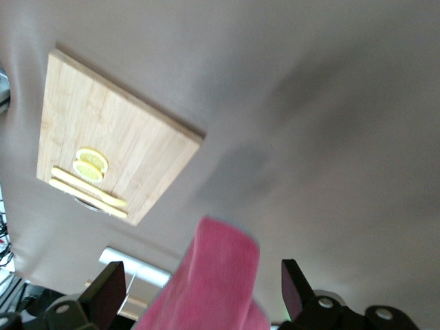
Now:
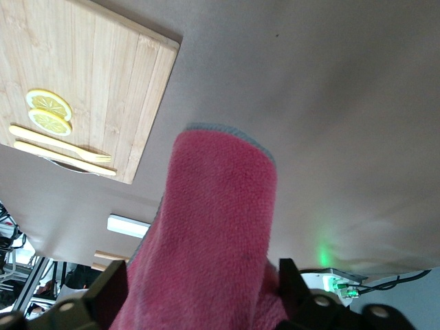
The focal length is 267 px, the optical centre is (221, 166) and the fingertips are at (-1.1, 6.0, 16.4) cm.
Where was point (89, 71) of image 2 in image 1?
[133, 145]
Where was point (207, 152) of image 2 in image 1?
[221, 236]
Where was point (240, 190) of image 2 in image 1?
[239, 263]
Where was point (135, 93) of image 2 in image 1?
[162, 164]
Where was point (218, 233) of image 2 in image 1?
[225, 287]
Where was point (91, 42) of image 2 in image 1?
[141, 129]
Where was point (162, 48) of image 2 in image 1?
[191, 141]
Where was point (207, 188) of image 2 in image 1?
[219, 258]
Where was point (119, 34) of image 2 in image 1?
[163, 129]
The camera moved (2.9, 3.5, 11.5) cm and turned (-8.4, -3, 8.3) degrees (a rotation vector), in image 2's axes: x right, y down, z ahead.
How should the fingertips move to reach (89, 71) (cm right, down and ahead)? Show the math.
Match in image 1: (133, 145)
Lens distortion: small
Corrected for the turn = (133, 145) rotated by (8.4, 3, -8.3) degrees = (142, 118)
Parallax in x = 142 - 89 = 53 px
Pixels from centre = 142 - 221 = -79 px
Depth = (focal length * move right - pixels from centre * move ahead) / parallax = (267 * 2.9 - (-79) * 11.5) / 53 = (774.3 - (-908.5)) / 53 = 1682.8 / 53 = 31.8 cm
Right of the camera = (x - centre x) * depth / focal length = (89 - 221) * 31.8 / 267 = -15.7 cm
Down from the camera = (y - centre y) * depth / focal length = (71 - 166) * 31.8 / 267 = -11.3 cm
From the fingertips = (right, down, depth) - fingertips = (-15.7, -11.3, 31.8) - (-1.1, 6.0, 16.4) = (-14.6, -17.3, 15.4) cm
Between the fingers? no
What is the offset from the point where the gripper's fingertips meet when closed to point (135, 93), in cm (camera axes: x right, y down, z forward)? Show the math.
Match in image 1: (162, 164)
Lens distortion: small
Corrected for the turn = (162, 164) rotated by (8.4, 3, -8.3) degrees = (173, 132)
Parallax in y = 132 - 93 = 39 px
Pixels from centre = 132 - 166 = -34 px
Depth = (focal length * move down - pixels from centre * move ahead) / parallax = (267 * 3.5 - (-34) * 11.5) / 39 = (934.5 - (-391)) / 39 = 1325.5 / 39 = 34.0 cm
Right of the camera = (x - centre x) * depth / focal length = (135 - 221) * 34.0 / 267 = -11.0 cm
Down from the camera = (y - centre y) * depth / focal length = (93 - 166) * 34.0 / 267 = -9.3 cm
From the fingertips = (right, down, depth) - fingertips = (-11.0, -9.3, 34.0) - (-1.1, 6.0, 16.4) = (-9.9, -15.3, 17.6) cm
Between the fingers? no
